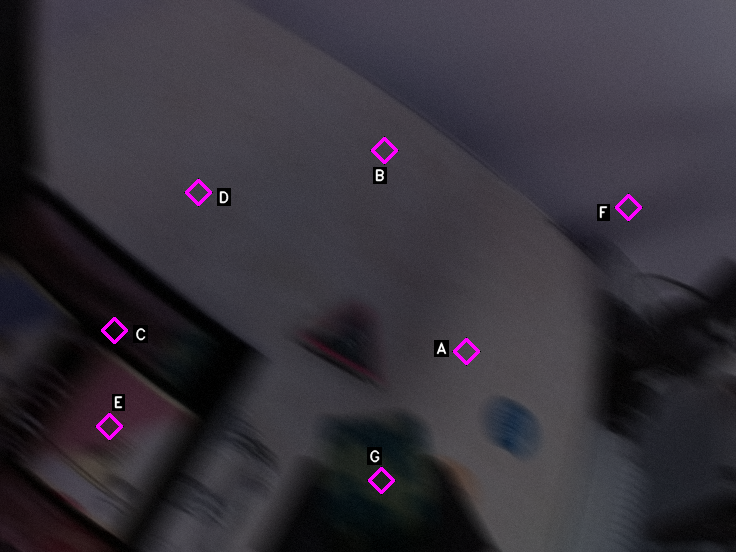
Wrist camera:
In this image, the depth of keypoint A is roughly 35.4 cm.
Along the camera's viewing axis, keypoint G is 7.3 cm out.
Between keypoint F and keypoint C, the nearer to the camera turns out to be keypoint C.
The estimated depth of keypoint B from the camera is 42.8 cm.
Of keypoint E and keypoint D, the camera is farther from keypoint D.
